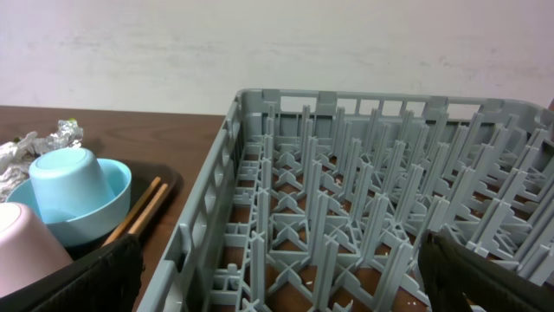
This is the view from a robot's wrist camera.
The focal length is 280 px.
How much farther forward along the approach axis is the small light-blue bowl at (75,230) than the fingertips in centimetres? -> Approx. 14.7 centimetres
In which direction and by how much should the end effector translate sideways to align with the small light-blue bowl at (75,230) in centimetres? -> 19.9 centimetres to the left
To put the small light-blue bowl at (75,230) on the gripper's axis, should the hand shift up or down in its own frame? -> Down
